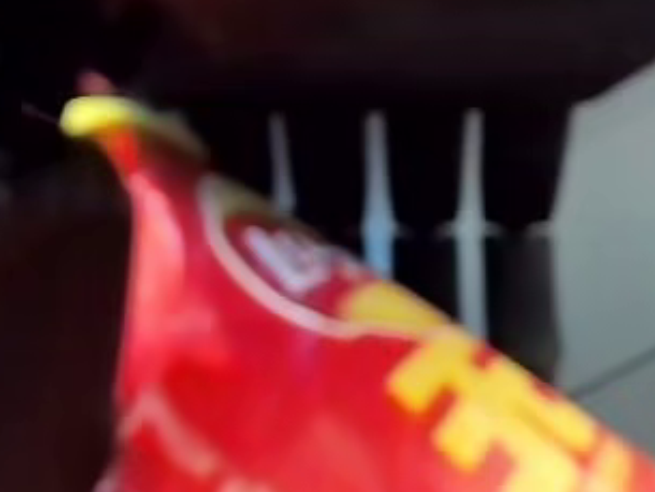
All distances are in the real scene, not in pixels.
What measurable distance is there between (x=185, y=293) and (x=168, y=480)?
0.071ft

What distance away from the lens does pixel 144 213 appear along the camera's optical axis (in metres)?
0.08

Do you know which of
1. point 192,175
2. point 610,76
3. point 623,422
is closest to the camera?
point 610,76

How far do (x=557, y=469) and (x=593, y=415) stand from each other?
23.6 cm

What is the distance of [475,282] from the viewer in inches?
5.98

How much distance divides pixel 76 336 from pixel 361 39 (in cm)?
4.1

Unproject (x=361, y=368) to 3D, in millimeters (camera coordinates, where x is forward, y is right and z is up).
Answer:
(77, 4, -15)

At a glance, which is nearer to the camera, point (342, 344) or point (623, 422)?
point (342, 344)

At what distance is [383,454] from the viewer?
0.243 ft

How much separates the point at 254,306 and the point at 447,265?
4.1cm

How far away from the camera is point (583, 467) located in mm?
75

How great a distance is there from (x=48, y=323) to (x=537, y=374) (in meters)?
0.07

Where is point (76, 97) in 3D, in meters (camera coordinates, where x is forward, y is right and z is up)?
(0.073, -0.026, 0.016)

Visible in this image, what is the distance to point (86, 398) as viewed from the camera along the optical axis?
7.4 cm

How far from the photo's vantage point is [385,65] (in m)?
0.07

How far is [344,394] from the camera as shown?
76 millimetres

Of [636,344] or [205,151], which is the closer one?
[205,151]

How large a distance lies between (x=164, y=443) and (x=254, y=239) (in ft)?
0.09

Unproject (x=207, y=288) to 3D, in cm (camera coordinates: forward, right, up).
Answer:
(8.1, -1.4, -0.5)

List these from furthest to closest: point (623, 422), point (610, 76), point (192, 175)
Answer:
1. point (623, 422)
2. point (192, 175)
3. point (610, 76)

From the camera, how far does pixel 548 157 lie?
0.10m

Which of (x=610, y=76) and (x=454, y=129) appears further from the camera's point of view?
(x=454, y=129)

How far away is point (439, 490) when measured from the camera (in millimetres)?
72
